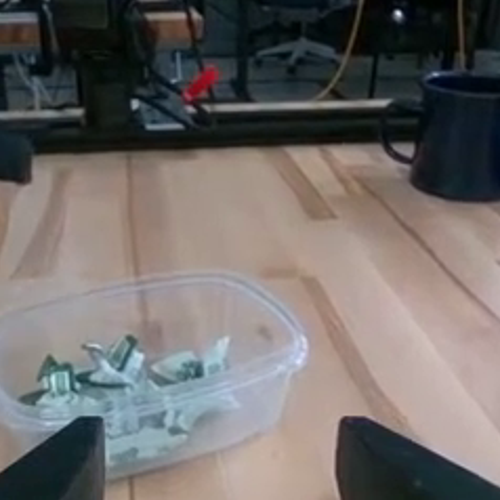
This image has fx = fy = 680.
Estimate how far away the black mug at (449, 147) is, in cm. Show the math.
Physical span ≈ 10.7 cm
Edges: (436, 193), (471, 75)
Span in the image = √((471 − 436)² + (193 − 75)²) = 123 px
Distance from the camera = focal length × physical span / span in the image = 680 × 10.7 / 123 = 59.2 cm
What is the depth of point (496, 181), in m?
0.568
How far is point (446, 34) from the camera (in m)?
3.515
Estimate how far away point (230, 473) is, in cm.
30.3
